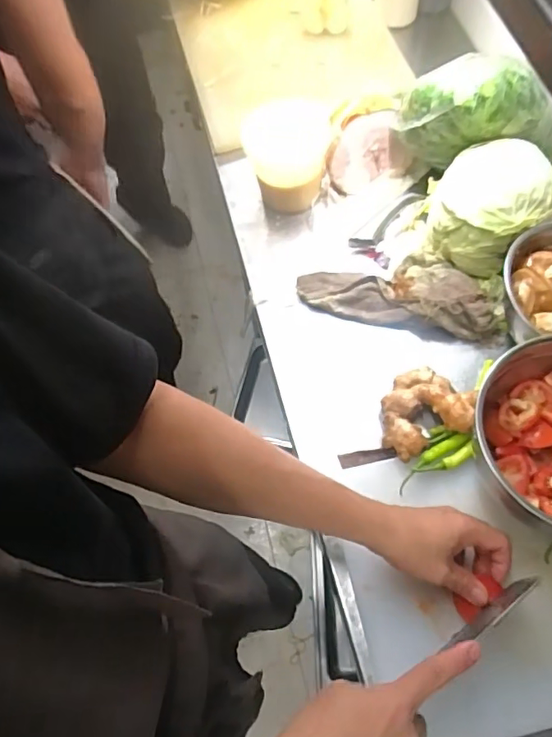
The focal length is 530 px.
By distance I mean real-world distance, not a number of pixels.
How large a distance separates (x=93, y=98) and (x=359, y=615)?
0.717 m

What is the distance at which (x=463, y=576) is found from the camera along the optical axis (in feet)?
1.602

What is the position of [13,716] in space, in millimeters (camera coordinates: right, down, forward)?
(-117, 157, 228)

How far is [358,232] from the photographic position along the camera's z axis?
77.7 centimetres

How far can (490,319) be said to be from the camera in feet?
2.231

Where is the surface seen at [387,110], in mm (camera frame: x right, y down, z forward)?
(159, -352, 766)

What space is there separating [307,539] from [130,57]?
1.543 m

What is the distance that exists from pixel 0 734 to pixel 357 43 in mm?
1124

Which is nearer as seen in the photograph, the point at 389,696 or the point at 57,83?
the point at 389,696

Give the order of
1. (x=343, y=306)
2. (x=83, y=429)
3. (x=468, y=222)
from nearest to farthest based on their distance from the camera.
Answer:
(x=83, y=429) < (x=468, y=222) < (x=343, y=306)

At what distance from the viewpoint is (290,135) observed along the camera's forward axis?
2.735 feet

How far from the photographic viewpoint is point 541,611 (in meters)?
0.504

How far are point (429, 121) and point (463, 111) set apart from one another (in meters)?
0.060

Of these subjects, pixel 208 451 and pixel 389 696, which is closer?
pixel 389 696

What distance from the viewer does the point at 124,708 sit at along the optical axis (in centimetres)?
30.0

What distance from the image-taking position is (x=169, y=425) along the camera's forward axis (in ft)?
1.361

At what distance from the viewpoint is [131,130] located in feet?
6.189

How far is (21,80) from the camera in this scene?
694mm

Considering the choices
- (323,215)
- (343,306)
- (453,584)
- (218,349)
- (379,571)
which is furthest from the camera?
(218,349)

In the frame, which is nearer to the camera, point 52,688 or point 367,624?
point 52,688

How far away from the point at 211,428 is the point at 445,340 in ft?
1.340

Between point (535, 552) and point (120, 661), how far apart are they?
45.1 cm

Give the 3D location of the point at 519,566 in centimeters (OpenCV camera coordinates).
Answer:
(27.1, 22.1, 54.4)
